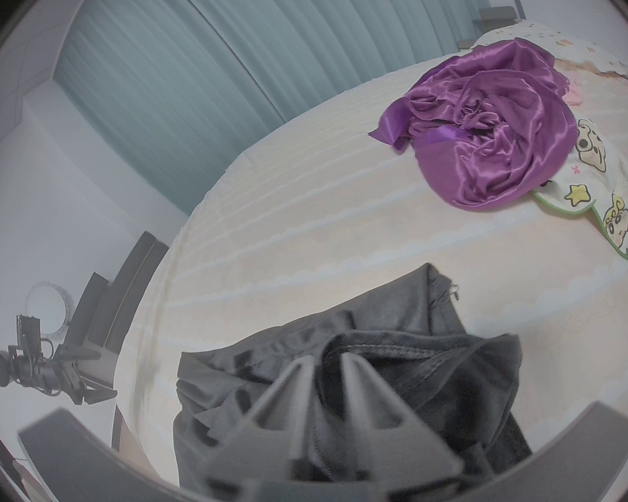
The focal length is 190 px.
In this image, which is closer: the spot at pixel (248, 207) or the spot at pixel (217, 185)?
The spot at pixel (248, 207).
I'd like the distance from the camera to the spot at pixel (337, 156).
13.4 inches.
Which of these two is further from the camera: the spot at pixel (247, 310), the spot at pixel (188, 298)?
The spot at pixel (188, 298).
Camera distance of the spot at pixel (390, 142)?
9.2 inches.
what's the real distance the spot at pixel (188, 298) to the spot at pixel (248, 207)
9.1 inches.
